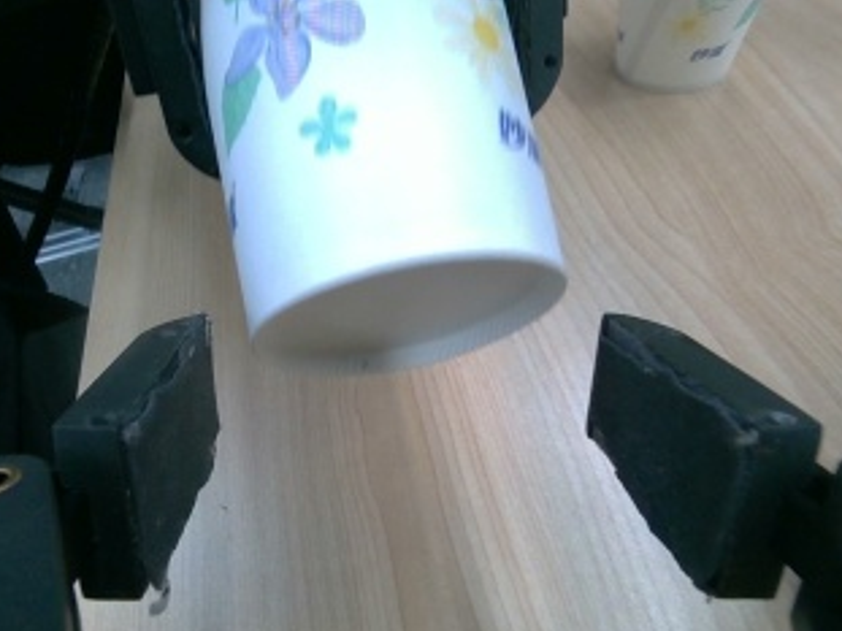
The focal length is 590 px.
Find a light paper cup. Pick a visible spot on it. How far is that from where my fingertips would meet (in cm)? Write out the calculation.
Where the fingertips would meet: at (402, 356), depth ≈ 11.2 cm
Light paper cup: at (391, 212), depth ≈ 7.9 cm
Forward = object depth - fingertip depth = 7.9 - 11.2 = -3.3 cm
Right of the fingertips ≈ -0.4 cm
Down from the fingertips ≈ -2.1 cm
Total distance = √(forward² + right² + down²) = √((-3.3)² + (-0.4)² + (-2.1)²) = 3.9 cm
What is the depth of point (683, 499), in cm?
7.4
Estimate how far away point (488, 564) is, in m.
0.176
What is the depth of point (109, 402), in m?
0.070
